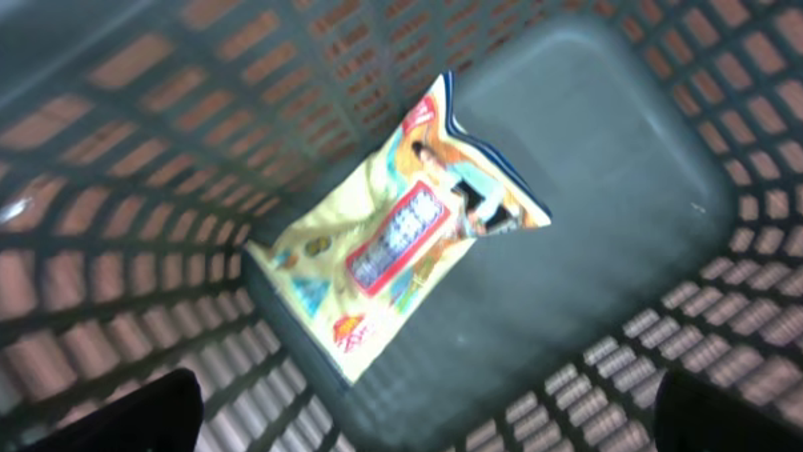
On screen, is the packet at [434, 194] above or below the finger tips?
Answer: Above.
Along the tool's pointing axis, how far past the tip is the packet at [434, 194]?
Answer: 20.8 centimetres.
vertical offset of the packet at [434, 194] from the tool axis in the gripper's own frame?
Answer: Down: 2.9 centimetres.
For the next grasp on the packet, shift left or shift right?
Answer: Right.
